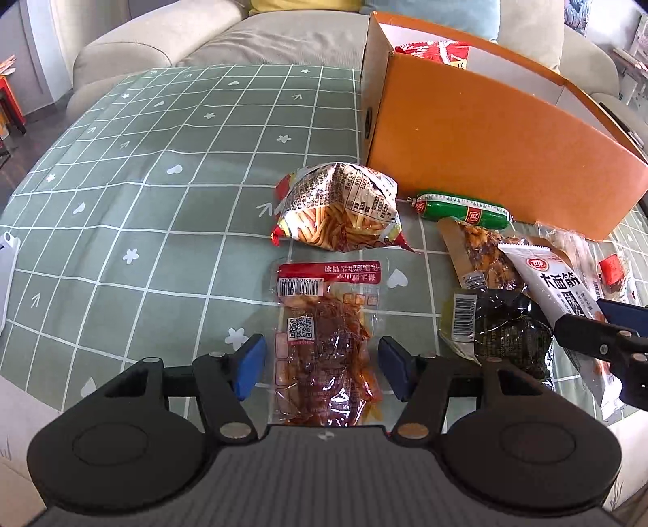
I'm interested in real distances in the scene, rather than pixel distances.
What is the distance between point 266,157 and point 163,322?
0.540ft

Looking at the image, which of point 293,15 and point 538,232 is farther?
point 293,15

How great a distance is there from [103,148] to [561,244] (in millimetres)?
486

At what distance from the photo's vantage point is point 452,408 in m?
0.145

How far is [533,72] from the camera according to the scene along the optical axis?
26.3 centimetres

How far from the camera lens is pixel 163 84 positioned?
0.351 meters

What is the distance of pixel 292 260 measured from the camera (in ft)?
0.638

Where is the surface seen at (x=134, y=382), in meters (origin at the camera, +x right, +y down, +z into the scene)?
(-0.060, 0.035, 0.076)

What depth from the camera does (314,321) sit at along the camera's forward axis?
15.1cm

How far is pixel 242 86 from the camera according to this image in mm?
337

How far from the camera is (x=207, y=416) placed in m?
0.063

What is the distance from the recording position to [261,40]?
45.7 cm

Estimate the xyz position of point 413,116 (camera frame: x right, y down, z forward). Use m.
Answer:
(0.056, -0.098, 0.168)

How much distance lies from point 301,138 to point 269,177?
6.6cm

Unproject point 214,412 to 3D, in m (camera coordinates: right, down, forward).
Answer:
(-0.027, 0.035, 0.066)

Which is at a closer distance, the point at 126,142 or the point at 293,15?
the point at 126,142

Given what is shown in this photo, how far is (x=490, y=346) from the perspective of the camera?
0.146 metres

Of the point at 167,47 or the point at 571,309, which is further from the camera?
the point at 167,47

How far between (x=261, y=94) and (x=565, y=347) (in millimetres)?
387

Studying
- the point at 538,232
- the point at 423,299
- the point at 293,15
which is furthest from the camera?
the point at 293,15

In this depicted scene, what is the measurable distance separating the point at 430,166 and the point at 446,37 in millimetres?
223

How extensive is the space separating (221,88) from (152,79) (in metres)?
0.176

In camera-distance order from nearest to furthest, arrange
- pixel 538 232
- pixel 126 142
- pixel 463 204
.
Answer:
pixel 463 204, pixel 538 232, pixel 126 142
